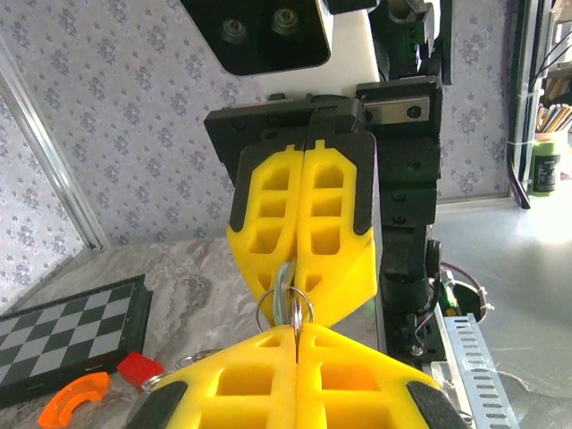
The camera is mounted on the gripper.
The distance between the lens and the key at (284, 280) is 11.0 cm.
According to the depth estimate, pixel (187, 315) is 58.6 cm from the camera.
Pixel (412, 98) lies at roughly 14.2 cm from the camera.
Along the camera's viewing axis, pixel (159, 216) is 89.7 cm out.
